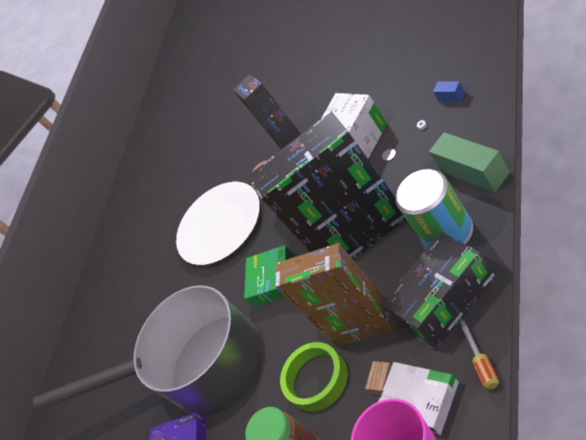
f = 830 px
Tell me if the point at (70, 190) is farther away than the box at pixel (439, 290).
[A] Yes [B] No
[A]
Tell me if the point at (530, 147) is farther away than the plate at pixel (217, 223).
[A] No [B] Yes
[B]
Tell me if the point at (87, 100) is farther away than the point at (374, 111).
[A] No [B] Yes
[B]
